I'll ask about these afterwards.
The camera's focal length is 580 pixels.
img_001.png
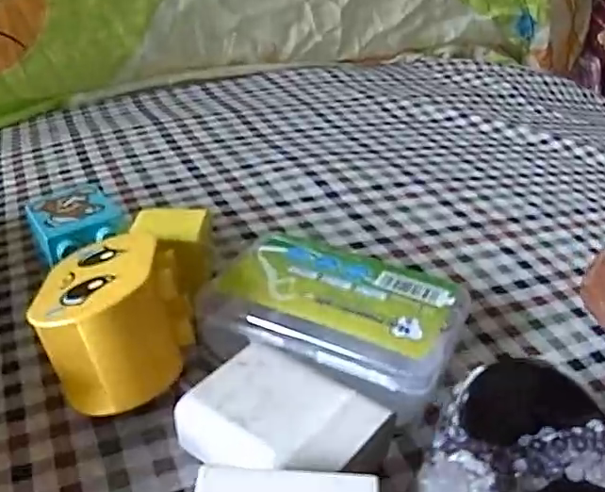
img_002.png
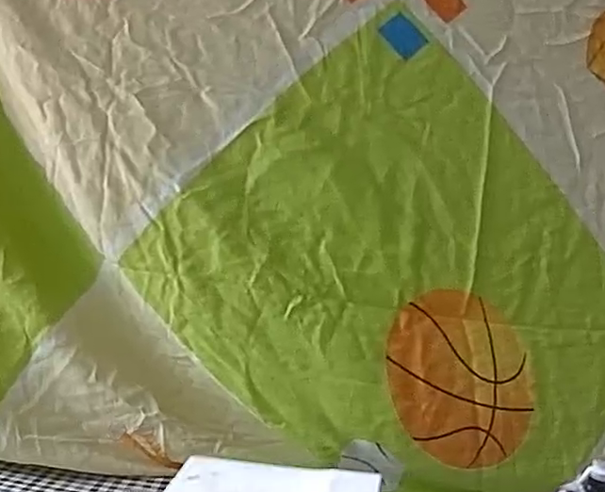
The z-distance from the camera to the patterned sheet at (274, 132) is 0.491 m.
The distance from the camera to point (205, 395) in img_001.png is 0.146 m.
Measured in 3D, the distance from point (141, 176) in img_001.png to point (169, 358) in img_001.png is 0.183 m.
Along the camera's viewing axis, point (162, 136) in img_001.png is 0.373 m out.
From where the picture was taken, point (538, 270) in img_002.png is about 0.511 m away.
